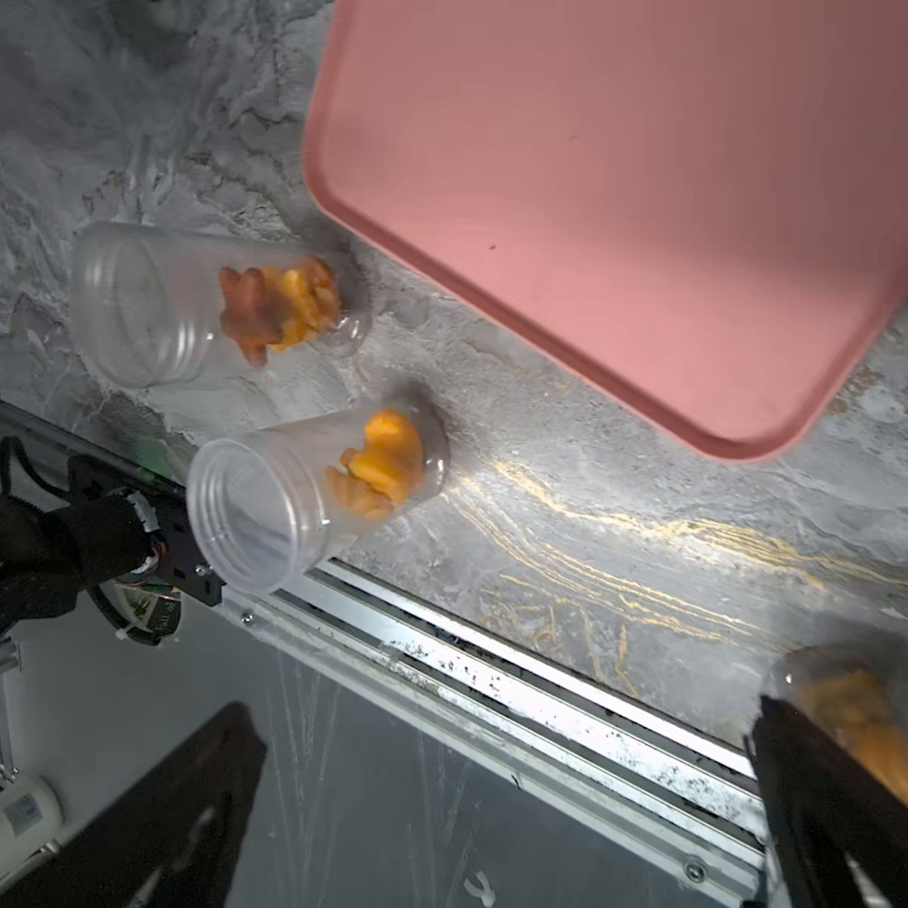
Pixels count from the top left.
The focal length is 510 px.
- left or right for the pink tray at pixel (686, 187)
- right
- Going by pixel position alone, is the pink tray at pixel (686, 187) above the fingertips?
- yes
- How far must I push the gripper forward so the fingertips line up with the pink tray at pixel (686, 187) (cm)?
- 19.0 centimetres
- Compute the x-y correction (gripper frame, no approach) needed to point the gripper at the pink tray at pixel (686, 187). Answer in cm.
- right by 7.7 centimetres and up by 8.3 centimetres
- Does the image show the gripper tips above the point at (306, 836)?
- yes
